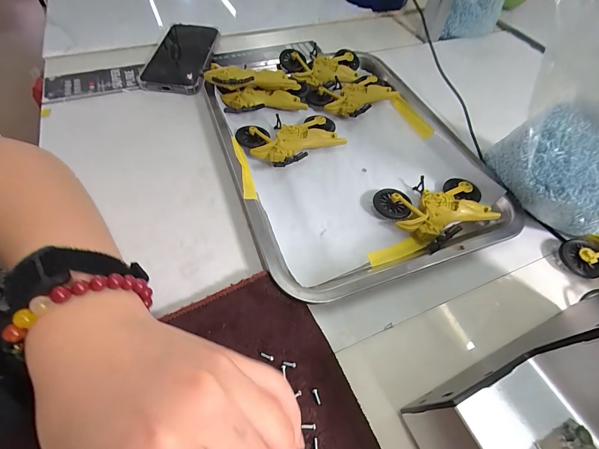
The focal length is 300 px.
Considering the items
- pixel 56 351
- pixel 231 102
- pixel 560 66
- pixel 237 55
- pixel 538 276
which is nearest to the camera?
pixel 56 351

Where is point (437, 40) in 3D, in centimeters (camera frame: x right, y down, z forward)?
(25.0, -33.2, 54.3)

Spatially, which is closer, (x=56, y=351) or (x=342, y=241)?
(x=56, y=351)

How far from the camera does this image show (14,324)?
0.445 feet

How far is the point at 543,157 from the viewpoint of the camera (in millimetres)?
267

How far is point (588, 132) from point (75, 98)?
553mm

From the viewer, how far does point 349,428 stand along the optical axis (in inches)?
7.87

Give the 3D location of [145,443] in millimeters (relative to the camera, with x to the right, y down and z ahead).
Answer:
(-49, 69, 95)

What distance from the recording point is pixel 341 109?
14.89 inches

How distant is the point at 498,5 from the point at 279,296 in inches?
24.27

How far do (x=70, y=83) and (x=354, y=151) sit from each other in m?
0.38

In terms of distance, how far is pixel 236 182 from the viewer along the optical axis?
0.989ft

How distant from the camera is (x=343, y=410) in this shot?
0.673 feet

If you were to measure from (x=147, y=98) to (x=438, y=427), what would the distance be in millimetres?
456

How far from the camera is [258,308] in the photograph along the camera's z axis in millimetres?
235

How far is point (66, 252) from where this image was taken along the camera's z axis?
0.539ft

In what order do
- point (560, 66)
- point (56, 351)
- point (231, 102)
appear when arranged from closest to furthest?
point (56, 351), point (560, 66), point (231, 102)

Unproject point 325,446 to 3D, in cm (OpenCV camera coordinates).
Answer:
(1.7, 14.3, 19.4)

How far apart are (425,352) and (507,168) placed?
0.666 feet

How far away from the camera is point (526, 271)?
0.28m

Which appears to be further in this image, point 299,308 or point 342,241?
point 342,241

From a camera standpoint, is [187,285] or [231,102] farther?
[231,102]

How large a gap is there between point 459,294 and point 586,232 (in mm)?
145
